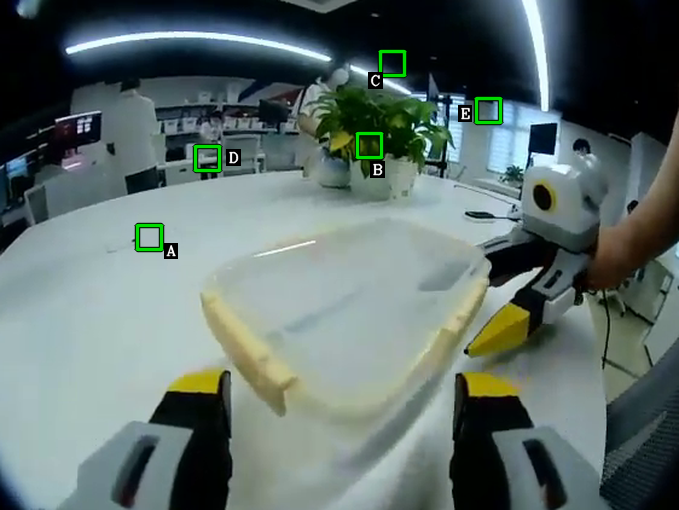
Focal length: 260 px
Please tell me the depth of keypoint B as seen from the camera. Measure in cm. About 56 cm.
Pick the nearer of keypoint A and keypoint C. Keypoint A.
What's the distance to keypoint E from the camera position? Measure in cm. About 421 cm.
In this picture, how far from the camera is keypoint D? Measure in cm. About 245 cm.
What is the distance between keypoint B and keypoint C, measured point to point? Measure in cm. About 516 cm.
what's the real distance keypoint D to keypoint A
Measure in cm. About 263 cm.
